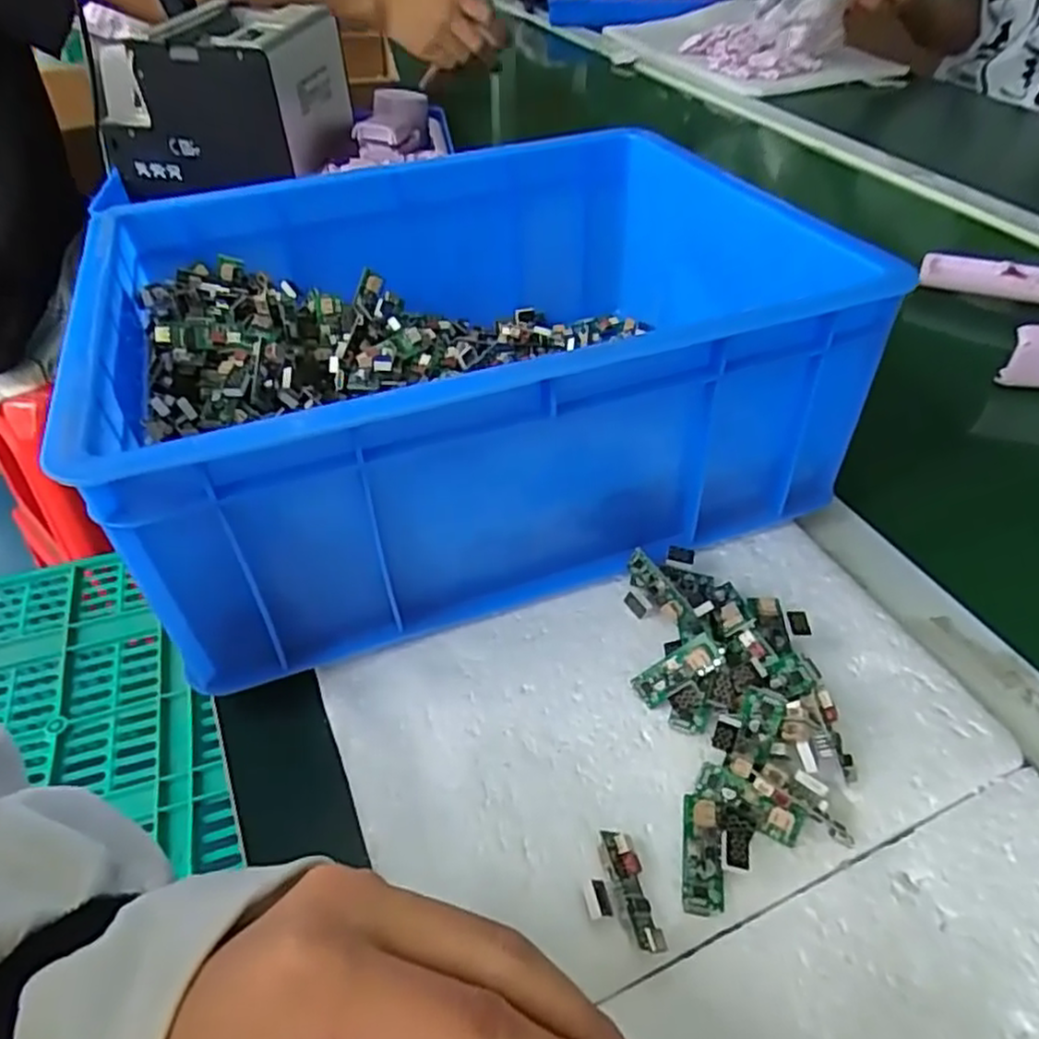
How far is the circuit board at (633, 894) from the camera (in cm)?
24.6
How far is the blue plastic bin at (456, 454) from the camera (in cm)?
38.0
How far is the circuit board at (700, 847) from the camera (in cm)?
25.5
